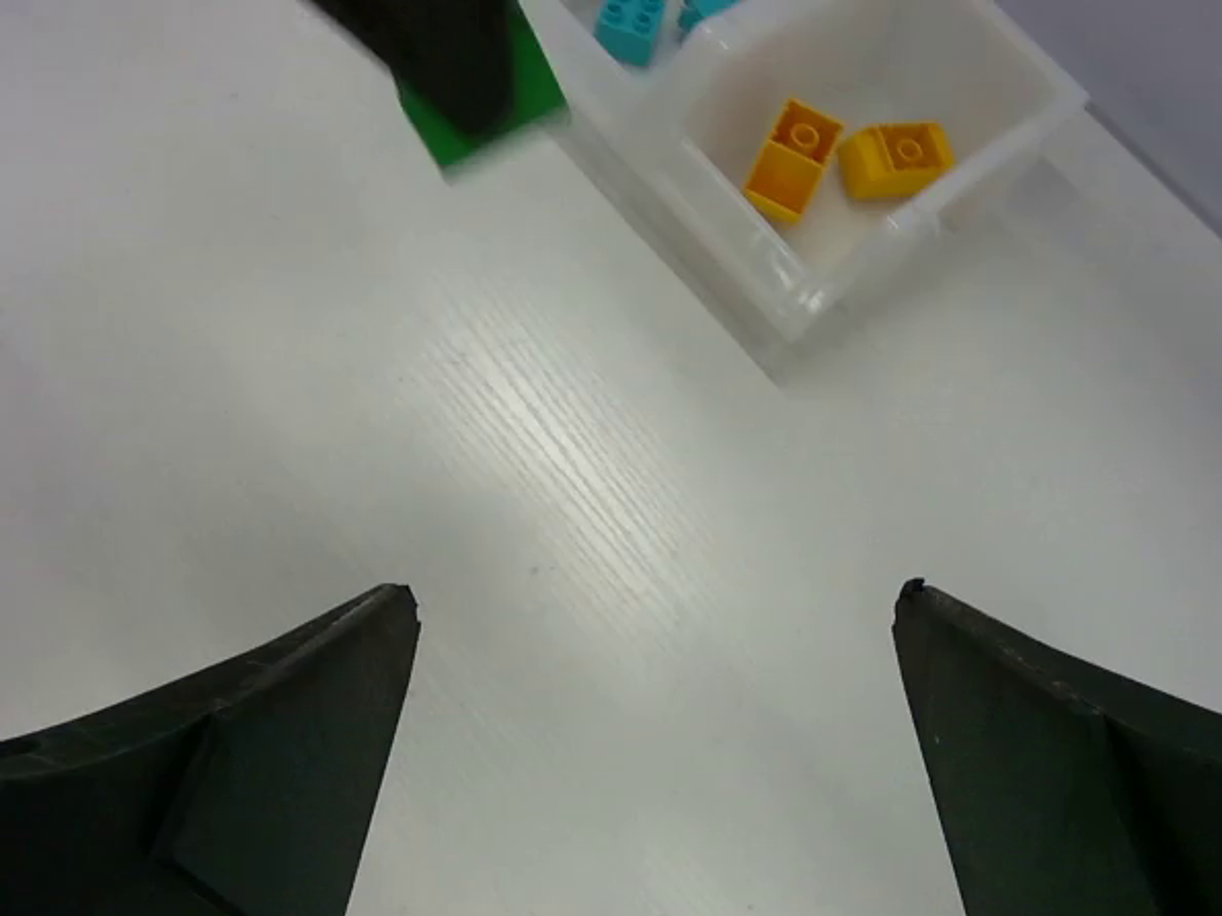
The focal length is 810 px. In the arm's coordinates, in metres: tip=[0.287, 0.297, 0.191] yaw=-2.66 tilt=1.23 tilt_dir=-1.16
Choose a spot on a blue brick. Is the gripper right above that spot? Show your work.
Blue brick: pixel (627, 42)
Going straight down, the gripper lands at: (574, 710)
Error right in the picture ≈ 0.015 m
Error up in the picture ≈ 0.339 m
Picture right, in the arm's axes = (cos(yaw), sin(yaw)) = (cos(-2.66), sin(-2.66)) = (-0.886, -0.463)
Picture up, in the arm's axes = (-sin(yaw), cos(yaw)) = (0.463, -0.886)
Move = error right · picture right + error up · picture up = 0.015 · (-0.886, -0.463) + 0.339 · (0.463, -0.886) = (0.144, -0.307) m
New position = tip + move = (0.287, 0.297) + (0.144, -0.307) = (0.431, -0.010) m
Length of the move = √(0.144² + (-0.307)²) = 0.339 m
Lined up (within 0.02 m)? 0.339 ≥ 0.02, so no
